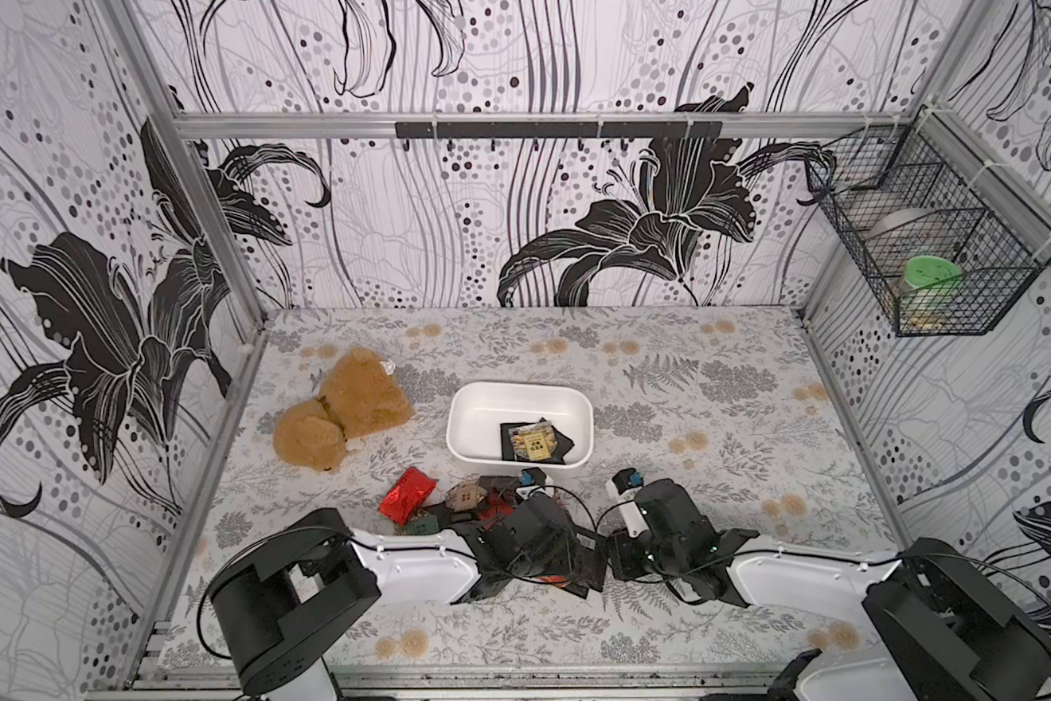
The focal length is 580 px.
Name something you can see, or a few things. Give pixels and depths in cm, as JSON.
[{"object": "brown teddy bear", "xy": [362, 395], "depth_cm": 97.1}]
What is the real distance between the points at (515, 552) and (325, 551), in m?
0.246
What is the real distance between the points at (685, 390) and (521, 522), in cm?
54.8
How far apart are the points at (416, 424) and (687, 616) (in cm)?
54.6
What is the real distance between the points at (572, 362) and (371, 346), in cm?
40.9
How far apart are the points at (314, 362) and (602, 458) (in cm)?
59.1
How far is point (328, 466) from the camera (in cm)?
98.1
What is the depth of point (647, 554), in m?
0.779
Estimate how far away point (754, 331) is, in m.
1.203
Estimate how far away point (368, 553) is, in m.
0.509
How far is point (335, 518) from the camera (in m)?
0.507
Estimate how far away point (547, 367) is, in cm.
115.0
